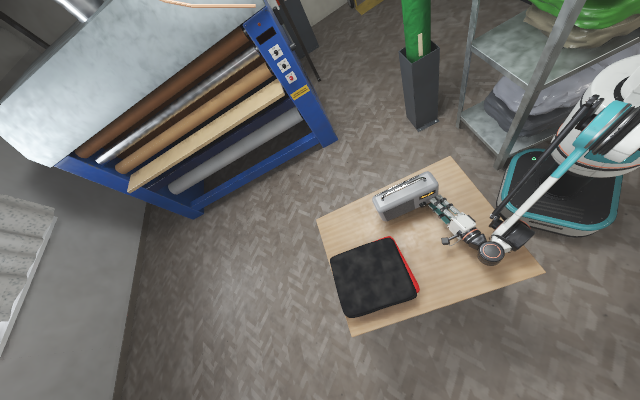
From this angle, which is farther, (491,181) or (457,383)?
(491,181)

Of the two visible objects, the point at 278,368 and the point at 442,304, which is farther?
the point at 278,368

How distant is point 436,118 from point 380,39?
1.47 metres

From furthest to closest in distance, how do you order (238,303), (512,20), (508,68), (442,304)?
(238,303) > (512,20) > (508,68) > (442,304)

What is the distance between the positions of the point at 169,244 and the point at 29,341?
122.2 cm

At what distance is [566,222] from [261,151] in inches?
104.82

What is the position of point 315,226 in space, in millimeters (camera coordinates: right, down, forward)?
(-40, 238, 2024)

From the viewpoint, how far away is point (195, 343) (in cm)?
203.5

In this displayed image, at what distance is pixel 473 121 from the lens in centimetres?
166.7

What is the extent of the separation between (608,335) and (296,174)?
7.514 ft

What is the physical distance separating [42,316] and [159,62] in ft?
7.75

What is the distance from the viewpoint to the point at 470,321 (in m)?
1.33

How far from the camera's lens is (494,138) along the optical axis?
1556 millimetres

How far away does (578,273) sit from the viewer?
1230 millimetres

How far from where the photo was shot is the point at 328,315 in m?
1.67

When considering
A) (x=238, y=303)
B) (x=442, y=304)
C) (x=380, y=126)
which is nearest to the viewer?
(x=442, y=304)

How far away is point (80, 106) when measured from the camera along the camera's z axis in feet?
4.80

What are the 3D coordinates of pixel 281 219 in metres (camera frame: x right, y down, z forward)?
(-0.378, 0.192, 2.213)

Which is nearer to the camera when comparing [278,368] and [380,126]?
[278,368]

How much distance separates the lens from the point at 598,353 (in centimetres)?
109.1

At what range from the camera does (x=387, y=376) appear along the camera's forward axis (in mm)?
1383

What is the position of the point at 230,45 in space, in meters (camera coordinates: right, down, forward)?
(-0.567, -0.979, 1.427)

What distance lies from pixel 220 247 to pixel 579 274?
8.968ft
